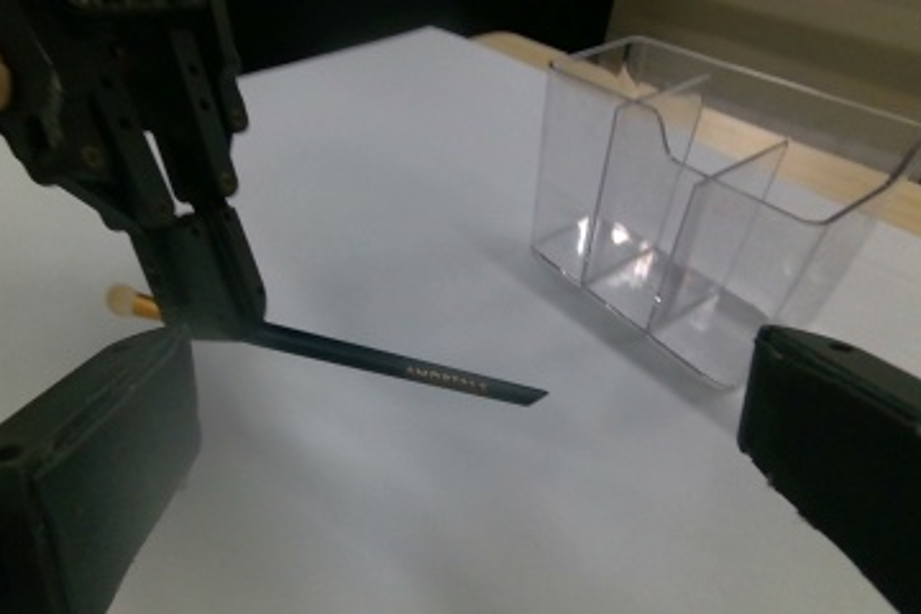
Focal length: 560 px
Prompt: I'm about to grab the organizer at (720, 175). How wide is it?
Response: roughly 13.7 cm

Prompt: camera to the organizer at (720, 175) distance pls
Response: Estimated at 20.6 cm.

